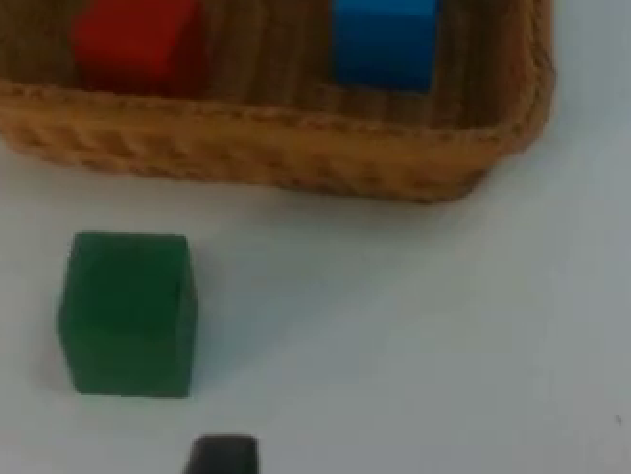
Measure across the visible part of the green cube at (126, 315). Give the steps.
True size ≈ 6.8 cm
Endpoints: (123, 396), (130, 233)
Apparent size = √((130 - 123)² + (396 - 233)²) = 163 px
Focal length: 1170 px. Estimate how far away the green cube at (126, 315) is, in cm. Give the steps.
Depth = focal length · true size / apparent size = 1170 · 6.8 / 163 = 48.8 cm
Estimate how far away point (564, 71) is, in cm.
62.0
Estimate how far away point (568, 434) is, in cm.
47.4
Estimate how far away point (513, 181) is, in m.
0.569
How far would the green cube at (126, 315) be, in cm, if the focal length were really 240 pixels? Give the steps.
Depth = focal length · true size / apparent size = 240 · 6.8 / 163 = 10.0 cm
